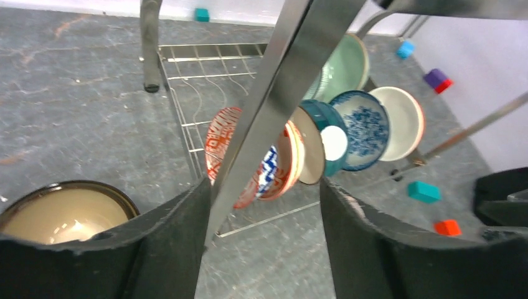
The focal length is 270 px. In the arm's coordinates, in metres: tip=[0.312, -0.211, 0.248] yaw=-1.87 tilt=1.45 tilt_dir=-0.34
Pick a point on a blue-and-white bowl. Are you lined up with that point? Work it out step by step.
Blue-and-white bowl: at (360, 108)
Spot straight below the gripper: (207, 260)
Offset right in the image ~ 0.175 m
Offset up in the image ~ 0.187 m
Image right, in the arm's axes = (cos(yaw), sin(yaw)) = (cos(-1.87), sin(-1.87)) = (-0.295, -0.956)
Image up, in the arm's axes = (-sin(yaw), cos(yaw)) = (0.956, -0.295)
Move = offset right * image right + offset up * image up = 0.175 * (-0.295, -0.956) + 0.187 * (0.956, -0.295) = (0.127, -0.222) m
Target = tip + move = (0.312, -0.211) + (0.127, -0.222) = (0.439, -0.433) m
Length of the move = sqrt(0.127**2 + (-0.222)**2) = 0.256 m
Lined up (within 0.02 m)? 0.256 >= 0.02, so no
